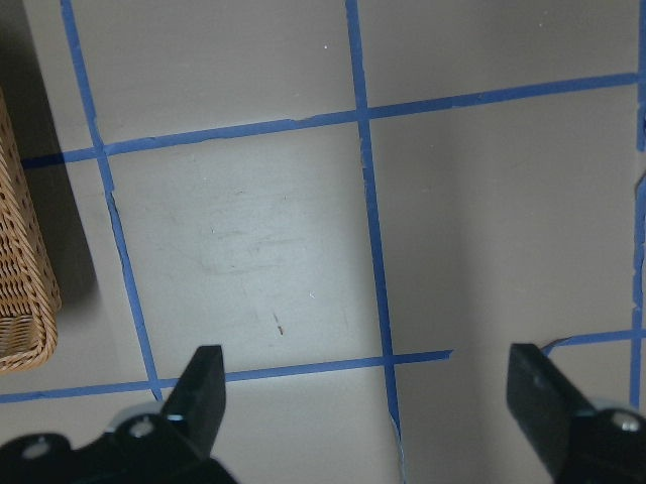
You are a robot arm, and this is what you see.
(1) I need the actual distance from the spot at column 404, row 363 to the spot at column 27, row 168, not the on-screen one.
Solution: 40 cm
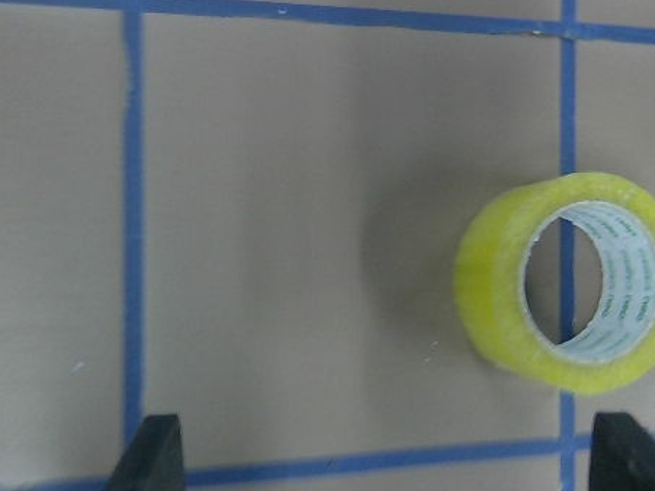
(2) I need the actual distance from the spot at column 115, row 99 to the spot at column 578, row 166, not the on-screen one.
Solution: 26 cm
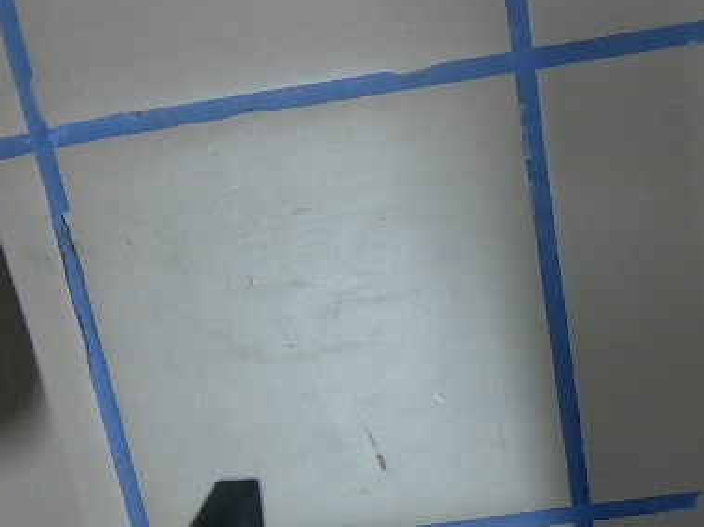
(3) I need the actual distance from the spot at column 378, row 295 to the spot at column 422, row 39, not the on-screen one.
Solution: 13 cm
